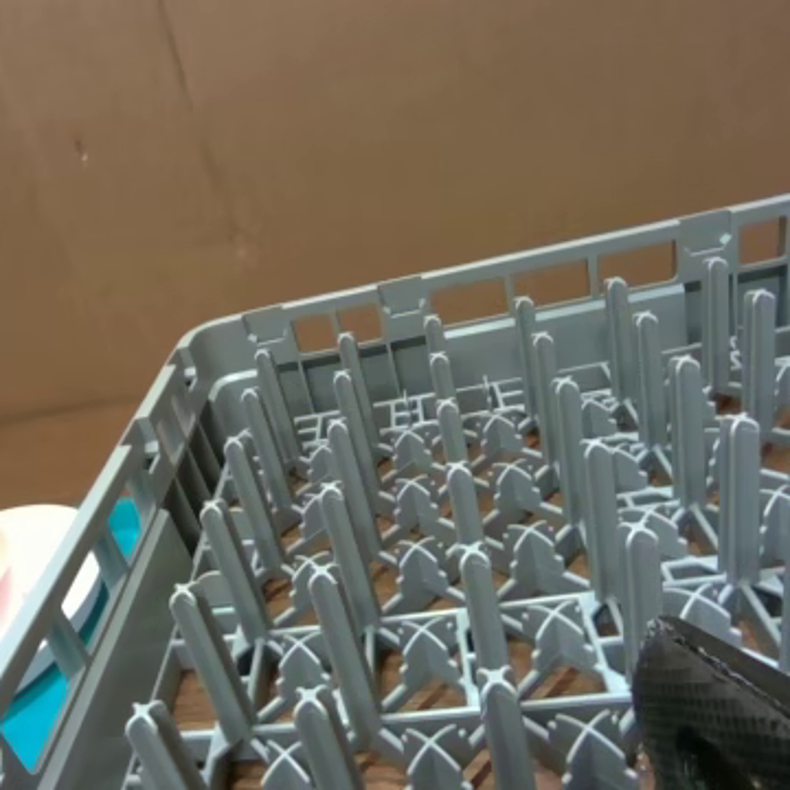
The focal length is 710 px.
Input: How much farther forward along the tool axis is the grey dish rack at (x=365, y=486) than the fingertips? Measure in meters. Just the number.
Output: 0.261
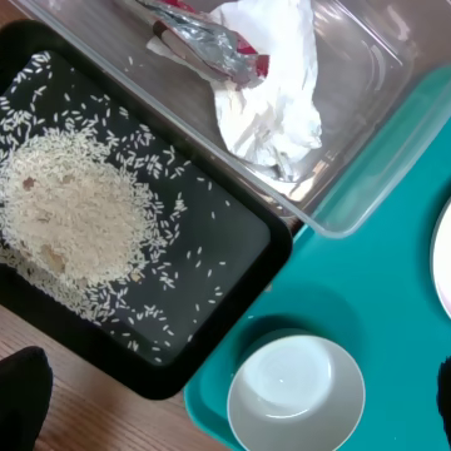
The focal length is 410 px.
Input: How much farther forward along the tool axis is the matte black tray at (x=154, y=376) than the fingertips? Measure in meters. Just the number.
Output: 0.202
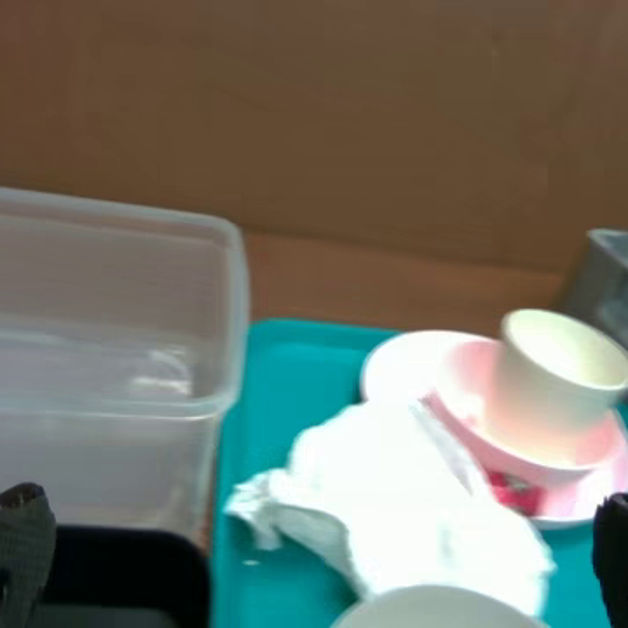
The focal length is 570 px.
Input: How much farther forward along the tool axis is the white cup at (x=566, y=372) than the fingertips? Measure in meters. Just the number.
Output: 0.198
